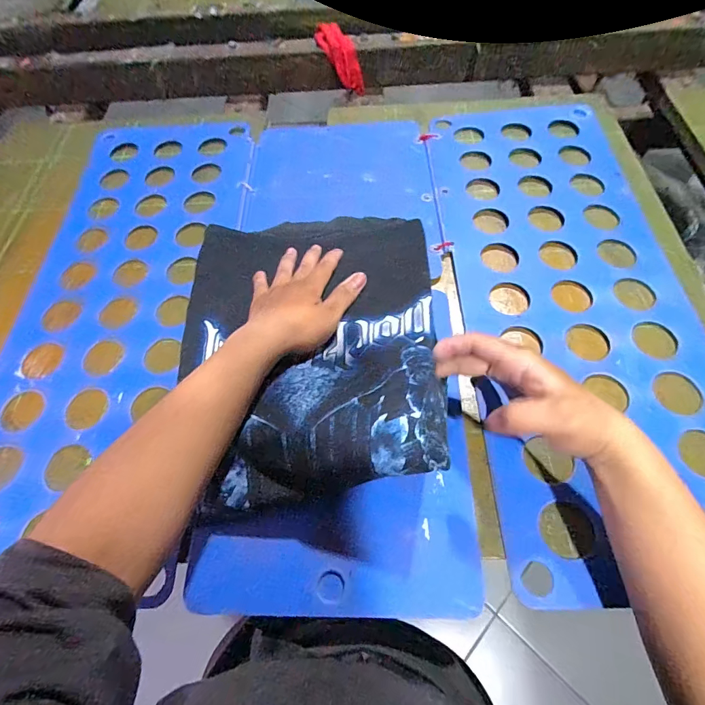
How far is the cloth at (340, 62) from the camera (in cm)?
59.4
